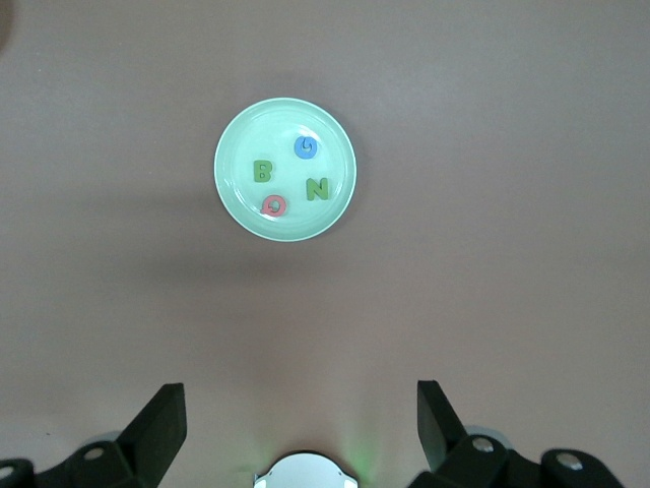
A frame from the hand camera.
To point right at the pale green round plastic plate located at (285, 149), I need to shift 4 cm to the left and 15 cm up.
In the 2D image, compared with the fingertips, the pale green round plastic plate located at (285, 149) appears higher.
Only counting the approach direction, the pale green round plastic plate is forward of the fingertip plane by 42 cm.
